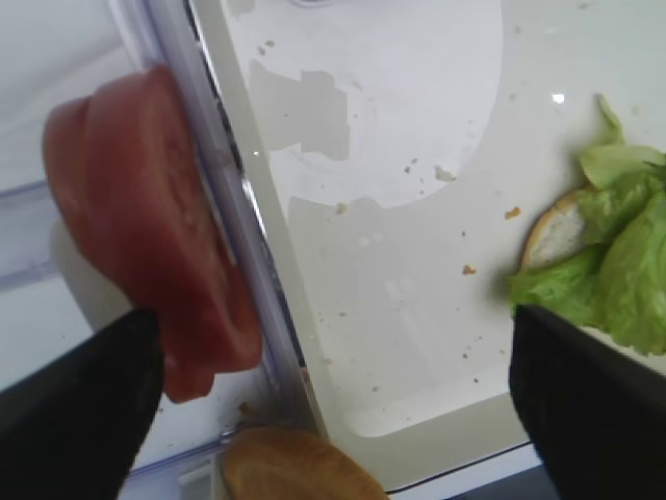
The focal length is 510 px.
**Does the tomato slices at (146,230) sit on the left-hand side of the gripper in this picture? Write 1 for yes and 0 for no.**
1

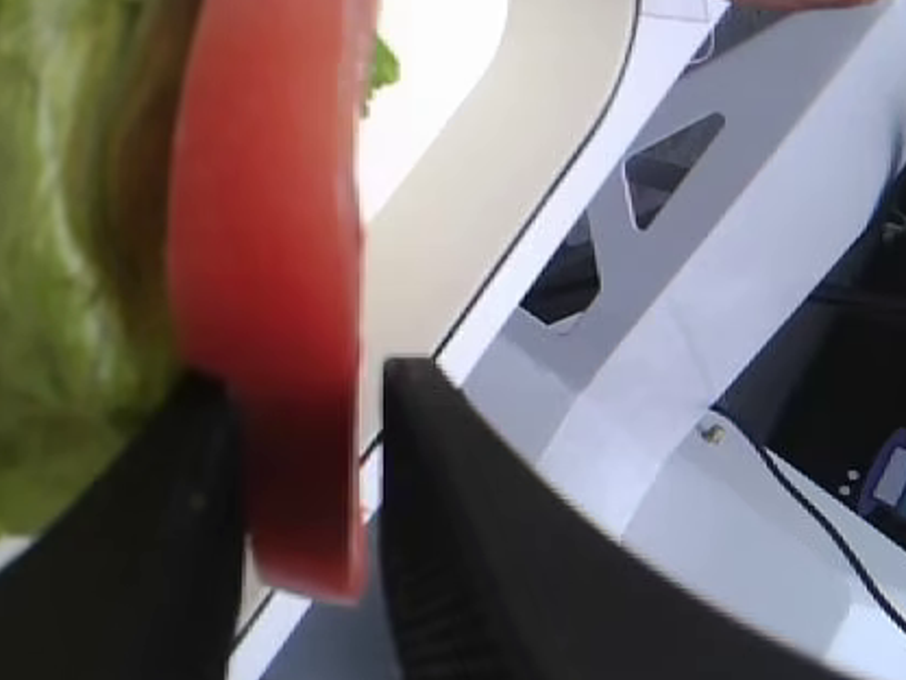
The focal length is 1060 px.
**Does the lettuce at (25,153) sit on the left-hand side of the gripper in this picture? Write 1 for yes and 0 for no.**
1

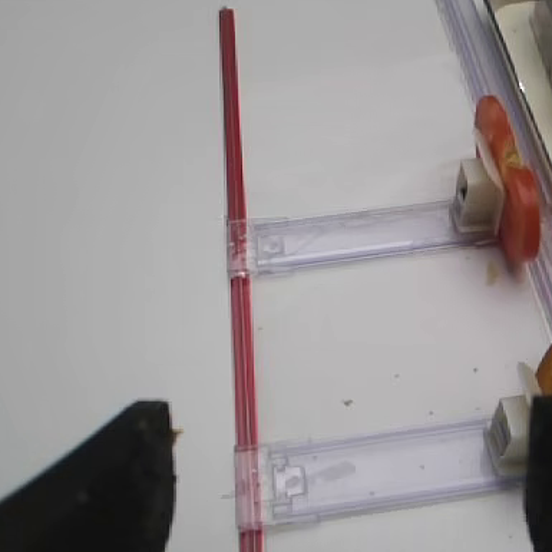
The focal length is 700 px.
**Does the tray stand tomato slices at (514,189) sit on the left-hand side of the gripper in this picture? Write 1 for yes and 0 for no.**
0

